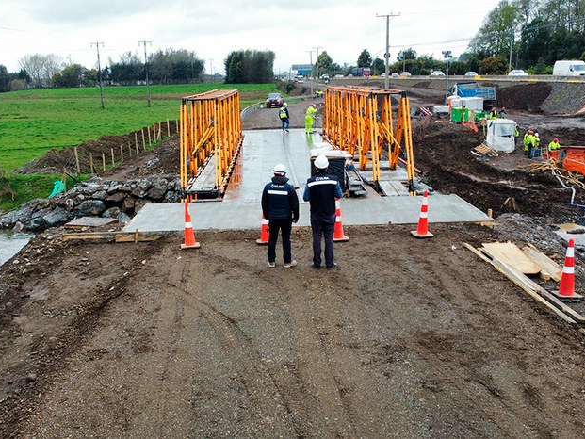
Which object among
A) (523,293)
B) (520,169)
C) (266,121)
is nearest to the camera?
(523,293)

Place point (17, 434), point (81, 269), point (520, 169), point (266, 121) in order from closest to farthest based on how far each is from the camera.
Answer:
point (17, 434), point (81, 269), point (520, 169), point (266, 121)

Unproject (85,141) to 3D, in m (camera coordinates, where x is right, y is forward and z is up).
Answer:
(-11.60, 33.39, 4.35)

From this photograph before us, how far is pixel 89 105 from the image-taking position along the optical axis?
7502 centimetres

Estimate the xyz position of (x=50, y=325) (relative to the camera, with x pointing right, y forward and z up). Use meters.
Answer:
(-3.22, 7.95, -1.41)

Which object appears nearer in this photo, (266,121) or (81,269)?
(81,269)

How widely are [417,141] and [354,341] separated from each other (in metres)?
27.1

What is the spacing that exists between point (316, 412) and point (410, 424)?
0.84m

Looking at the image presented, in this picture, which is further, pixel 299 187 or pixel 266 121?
pixel 266 121

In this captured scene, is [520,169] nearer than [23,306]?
No

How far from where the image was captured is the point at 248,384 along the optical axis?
5822 millimetres

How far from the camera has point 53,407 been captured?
5.60 metres

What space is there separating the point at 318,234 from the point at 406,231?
2.98m

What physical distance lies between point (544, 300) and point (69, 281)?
7.18 m

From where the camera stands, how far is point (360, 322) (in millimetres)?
7212

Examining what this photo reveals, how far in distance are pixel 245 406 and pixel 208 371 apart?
2.68ft

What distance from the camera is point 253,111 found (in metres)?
53.2

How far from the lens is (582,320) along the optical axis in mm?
7219

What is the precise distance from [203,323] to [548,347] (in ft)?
13.2

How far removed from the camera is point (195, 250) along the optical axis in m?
10.5

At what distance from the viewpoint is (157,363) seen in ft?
21.0

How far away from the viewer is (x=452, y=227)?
11.6 metres

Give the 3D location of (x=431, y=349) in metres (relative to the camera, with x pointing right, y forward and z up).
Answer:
(1.54, 6.50, -1.44)
